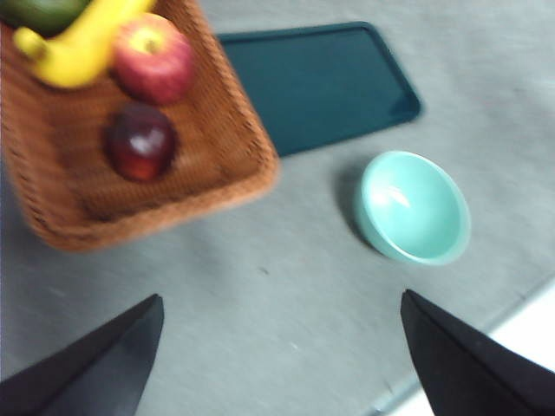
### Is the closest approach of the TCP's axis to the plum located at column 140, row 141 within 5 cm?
No.

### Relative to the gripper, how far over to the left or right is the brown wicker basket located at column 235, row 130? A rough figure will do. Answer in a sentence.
The side offset from the fingertips to the brown wicker basket located at column 235, row 130 works out to 5 cm to the left.

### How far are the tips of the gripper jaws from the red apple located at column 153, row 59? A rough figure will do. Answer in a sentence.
The Euclidean distance from the gripper fingertips to the red apple located at column 153, row 59 is 29 cm.

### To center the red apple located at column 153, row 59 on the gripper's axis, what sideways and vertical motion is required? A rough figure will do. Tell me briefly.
It's 11 cm to the left and 7 cm up.

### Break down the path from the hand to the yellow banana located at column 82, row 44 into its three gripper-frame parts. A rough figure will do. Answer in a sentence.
The hand-frame displacement from the fingertips to the yellow banana located at column 82, row 44 is 17 cm to the left, 8 cm up and 26 cm forward.

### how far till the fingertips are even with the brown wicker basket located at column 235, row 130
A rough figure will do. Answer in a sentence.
The forward offset of the brown wicker basket located at column 235, row 130 from the gripper's fingertips along the gripper's pointing direction is 27 cm.

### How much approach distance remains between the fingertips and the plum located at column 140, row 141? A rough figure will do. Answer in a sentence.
The approach depth from the fingertips to the plum located at column 140, row 141 is about 20 cm.

